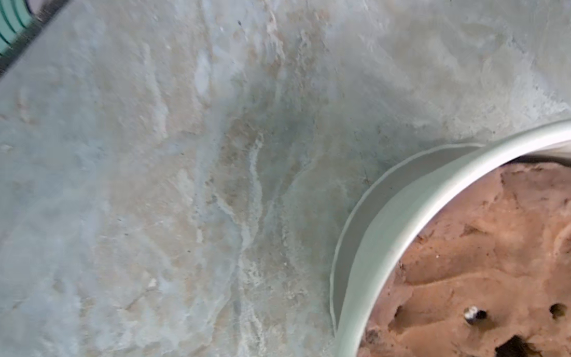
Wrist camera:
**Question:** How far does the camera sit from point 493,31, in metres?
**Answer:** I'd estimate 0.265 m.

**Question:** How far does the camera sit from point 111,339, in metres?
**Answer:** I'd estimate 0.326 m.

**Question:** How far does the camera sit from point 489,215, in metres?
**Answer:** I'd estimate 0.154 m.

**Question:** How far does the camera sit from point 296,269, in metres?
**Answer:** I'd estimate 0.294 m.

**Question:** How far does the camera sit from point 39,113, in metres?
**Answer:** I'd estimate 0.349 m.

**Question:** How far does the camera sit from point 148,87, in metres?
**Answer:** I'd estimate 0.328 m.

